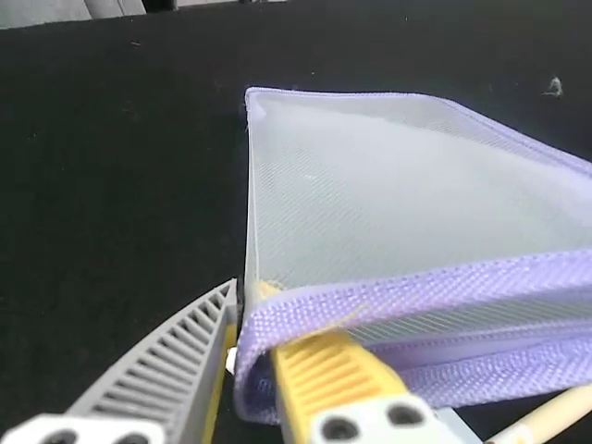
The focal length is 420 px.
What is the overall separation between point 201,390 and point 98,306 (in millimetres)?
122

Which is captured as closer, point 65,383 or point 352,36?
point 65,383

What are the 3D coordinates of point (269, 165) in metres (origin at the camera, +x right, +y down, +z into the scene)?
(-0.009, -0.029, 0.237)

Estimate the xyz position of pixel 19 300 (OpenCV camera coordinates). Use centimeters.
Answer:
(-11.9, 3.8, 18.9)

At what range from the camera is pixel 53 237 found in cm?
20.9

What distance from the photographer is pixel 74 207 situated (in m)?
0.221

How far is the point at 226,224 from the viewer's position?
223mm

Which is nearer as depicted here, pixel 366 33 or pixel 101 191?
pixel 101 191

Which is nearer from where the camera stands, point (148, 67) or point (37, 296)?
point (37, 296)

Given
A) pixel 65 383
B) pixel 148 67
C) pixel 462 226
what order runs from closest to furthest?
pixel 65 383, pixel 462 226, pixel 148 67

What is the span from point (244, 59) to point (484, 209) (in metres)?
0.198

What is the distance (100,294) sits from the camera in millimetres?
194

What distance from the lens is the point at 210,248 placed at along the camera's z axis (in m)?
0.214

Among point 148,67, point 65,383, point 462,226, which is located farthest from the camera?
point 148,67

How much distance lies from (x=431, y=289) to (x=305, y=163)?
145 mm

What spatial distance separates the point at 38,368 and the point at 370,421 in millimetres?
156

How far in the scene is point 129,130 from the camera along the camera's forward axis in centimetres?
25.8

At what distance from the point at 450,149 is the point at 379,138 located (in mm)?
42

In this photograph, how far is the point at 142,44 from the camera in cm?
31.3

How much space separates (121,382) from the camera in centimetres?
8.6

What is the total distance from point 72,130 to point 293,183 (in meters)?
0.139

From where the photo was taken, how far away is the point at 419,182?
0.232m

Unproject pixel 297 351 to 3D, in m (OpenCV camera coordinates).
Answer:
(0.003, 0.032, 0.098)
